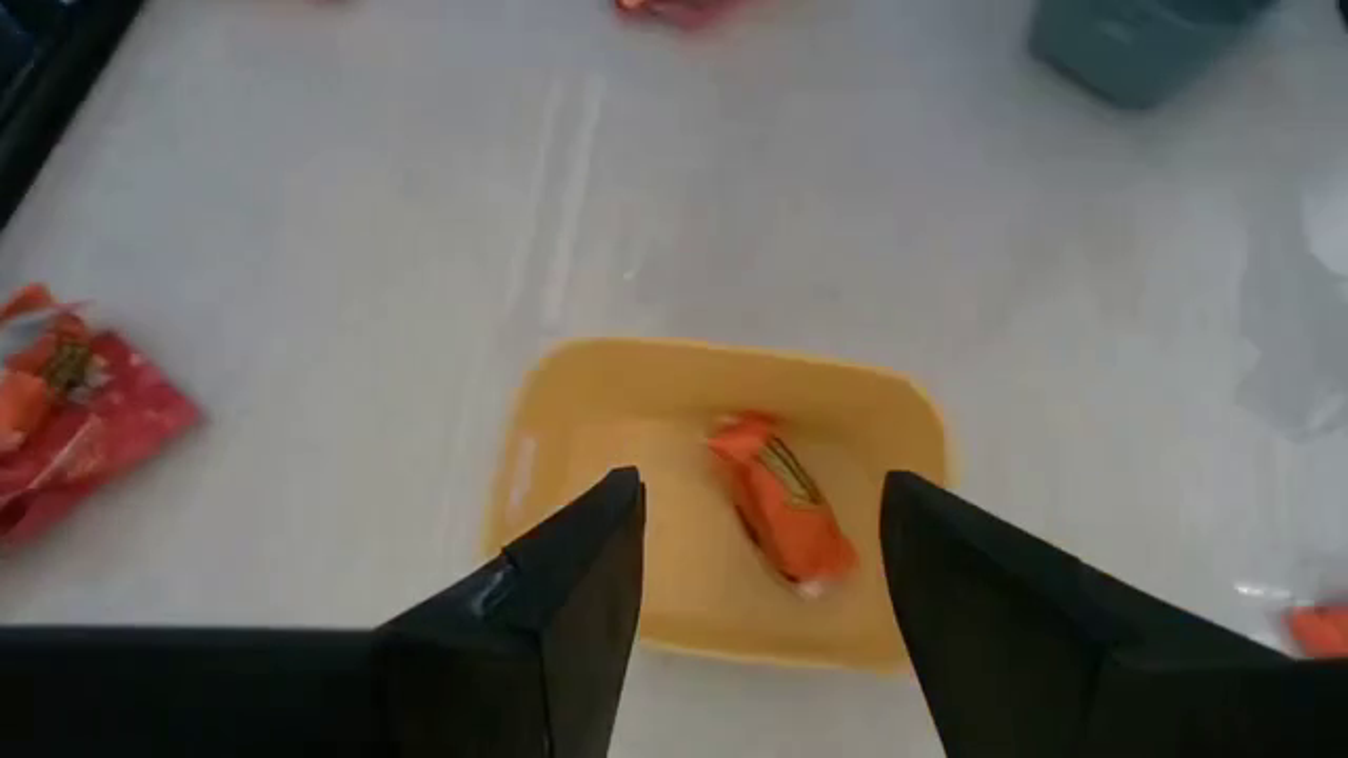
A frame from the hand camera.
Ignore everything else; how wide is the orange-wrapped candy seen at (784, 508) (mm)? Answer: 31
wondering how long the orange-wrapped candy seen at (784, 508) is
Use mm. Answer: 73
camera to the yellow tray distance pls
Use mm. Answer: 279
